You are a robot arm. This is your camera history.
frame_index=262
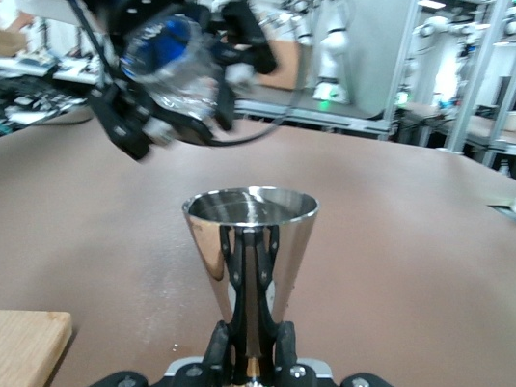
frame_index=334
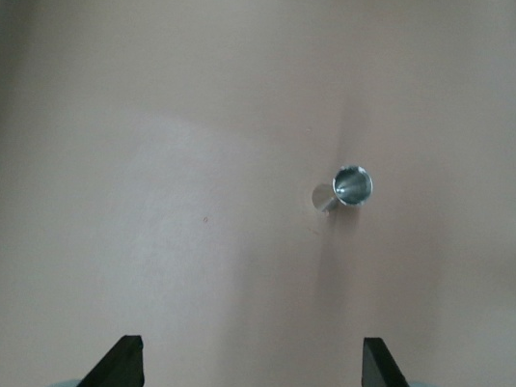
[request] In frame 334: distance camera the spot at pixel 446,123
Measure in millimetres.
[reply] 581 mm.
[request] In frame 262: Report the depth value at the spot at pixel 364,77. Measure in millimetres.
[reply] 2305 mm.
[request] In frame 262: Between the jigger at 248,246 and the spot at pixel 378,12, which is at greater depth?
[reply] The spot at pixel 378,12.
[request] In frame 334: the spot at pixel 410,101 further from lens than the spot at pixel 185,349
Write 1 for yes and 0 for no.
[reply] 1
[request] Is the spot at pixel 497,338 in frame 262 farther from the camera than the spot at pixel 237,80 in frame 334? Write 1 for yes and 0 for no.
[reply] 0
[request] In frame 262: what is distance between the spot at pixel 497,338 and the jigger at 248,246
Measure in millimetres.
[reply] 337 mm.
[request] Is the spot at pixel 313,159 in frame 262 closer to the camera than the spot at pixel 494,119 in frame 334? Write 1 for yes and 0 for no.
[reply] 0
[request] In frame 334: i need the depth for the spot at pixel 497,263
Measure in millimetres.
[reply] 553 mm.
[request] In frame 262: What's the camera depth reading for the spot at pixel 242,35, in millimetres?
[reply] 304 mm.
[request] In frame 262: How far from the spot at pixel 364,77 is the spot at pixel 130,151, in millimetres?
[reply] 2247 mm.
